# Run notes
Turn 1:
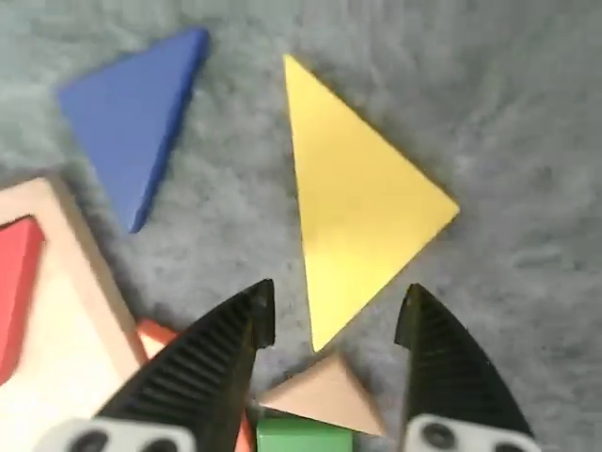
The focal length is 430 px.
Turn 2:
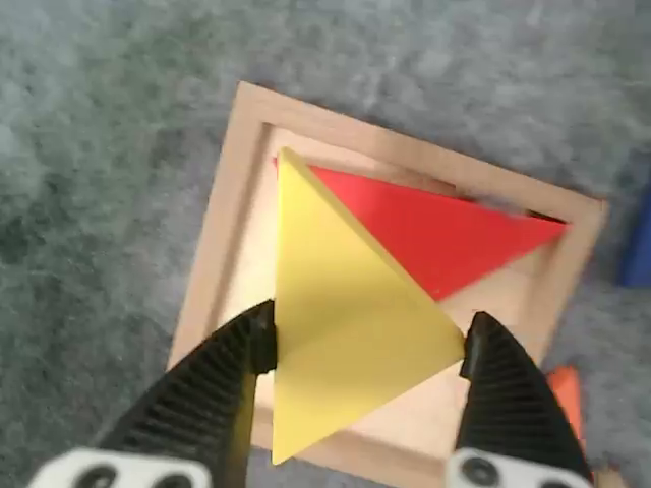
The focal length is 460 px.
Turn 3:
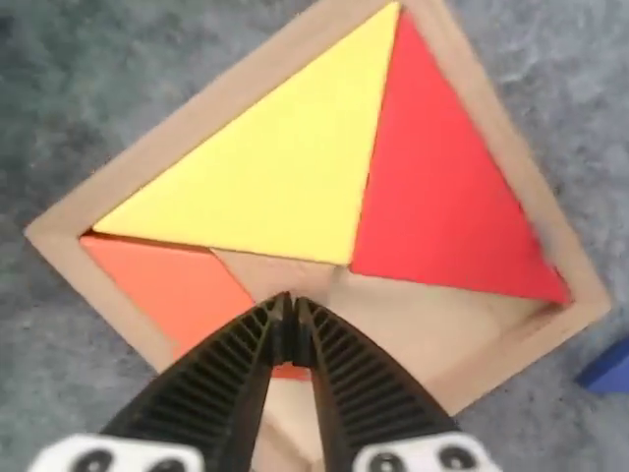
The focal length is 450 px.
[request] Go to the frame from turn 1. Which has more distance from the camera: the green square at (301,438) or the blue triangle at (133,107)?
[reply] the green square
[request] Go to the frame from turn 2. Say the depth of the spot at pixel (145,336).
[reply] ~182 mm
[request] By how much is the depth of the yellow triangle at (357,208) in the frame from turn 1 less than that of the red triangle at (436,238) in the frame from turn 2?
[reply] 22 mm
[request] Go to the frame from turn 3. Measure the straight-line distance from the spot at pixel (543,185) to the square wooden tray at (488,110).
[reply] ~30 mm
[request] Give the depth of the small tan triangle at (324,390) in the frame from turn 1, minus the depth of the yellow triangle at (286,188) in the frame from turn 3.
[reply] 24 mm
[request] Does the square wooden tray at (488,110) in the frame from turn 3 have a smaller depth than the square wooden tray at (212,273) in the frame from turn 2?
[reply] yes
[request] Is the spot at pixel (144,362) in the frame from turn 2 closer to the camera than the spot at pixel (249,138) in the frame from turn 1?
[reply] no
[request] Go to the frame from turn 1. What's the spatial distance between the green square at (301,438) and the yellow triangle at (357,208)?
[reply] ~89 mm
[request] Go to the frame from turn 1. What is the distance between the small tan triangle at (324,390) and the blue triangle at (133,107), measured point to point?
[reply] ~114 mm
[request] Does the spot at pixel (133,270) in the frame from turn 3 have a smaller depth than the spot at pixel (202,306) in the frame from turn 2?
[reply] yes
